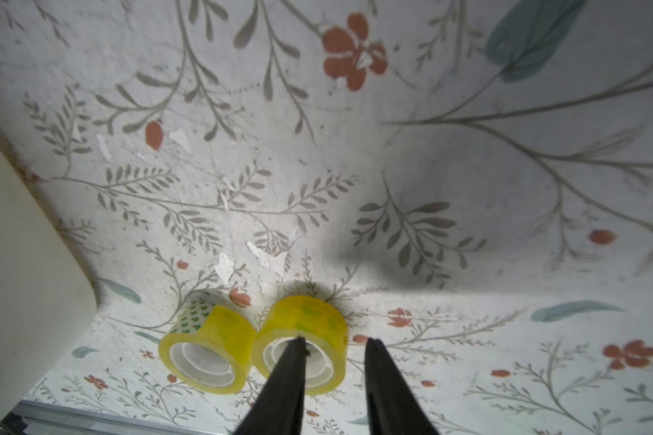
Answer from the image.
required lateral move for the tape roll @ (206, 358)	Left
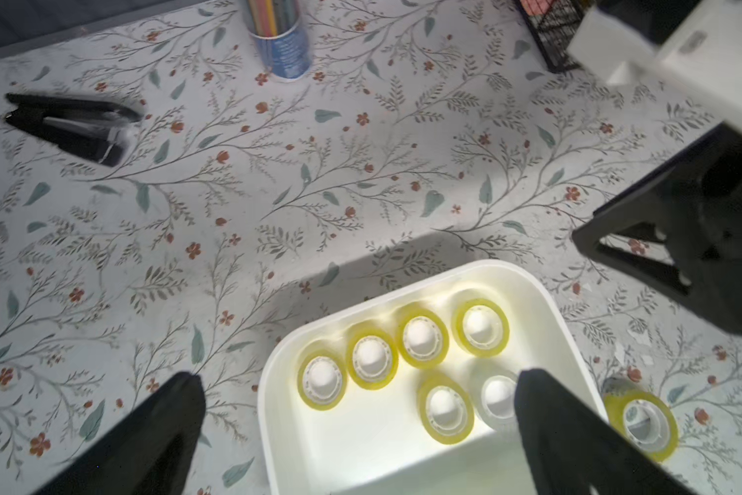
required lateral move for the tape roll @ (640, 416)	Right
